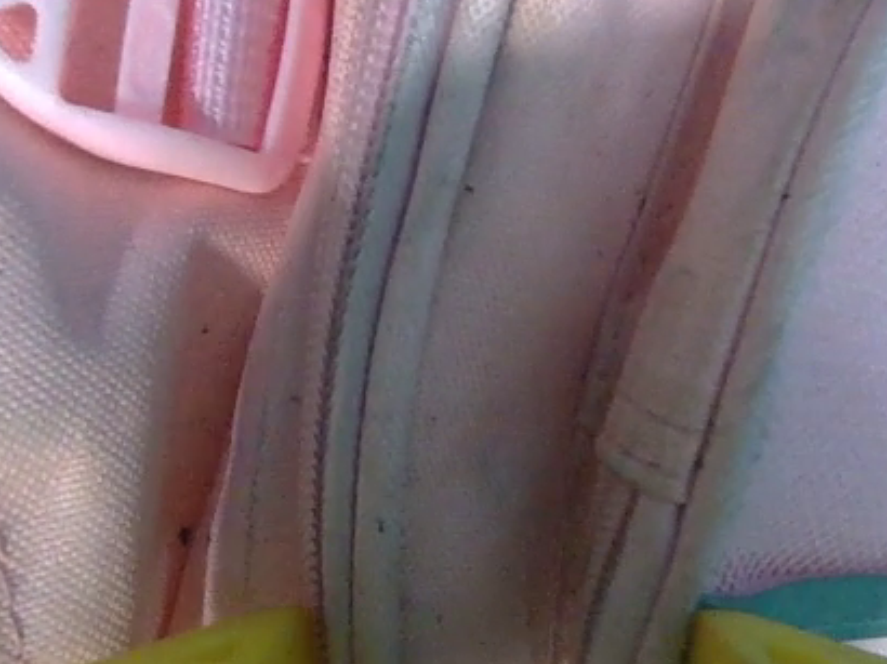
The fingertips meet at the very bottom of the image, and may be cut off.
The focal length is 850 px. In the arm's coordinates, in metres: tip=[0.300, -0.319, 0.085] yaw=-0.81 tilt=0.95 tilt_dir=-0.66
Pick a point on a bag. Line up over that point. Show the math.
Bag: pixel (706, 260)
Where the gripper would land: (460, 637)
Error right in the image ≈ 0.022 m
Error up in the image ≈ 0.042 m
Image right, in the arm's axes = (cos(yaw), sin(yaw)) = (cos(-0.81), sin(-0.81)) = (0.689, -0.724)
Image up, in the arm's axes = (-sin(yaw), cos(yaw)) = (0.724, 0.689)
Move = error right × image right + error up × image up = 0.022 × (0.689, -0.724) + 0.042 × (0.724, 0.689) = (0.046, 0.013) m
New position = tip + move = (0.300, -0.319) + (0.046, 0.013) = (0.346, -0.306) m
Length of the move = √(0.046² + 0.013²) = 0.048 m
Lined up already (within 0.02 m)? 0.048 ≥ 0.02, so no
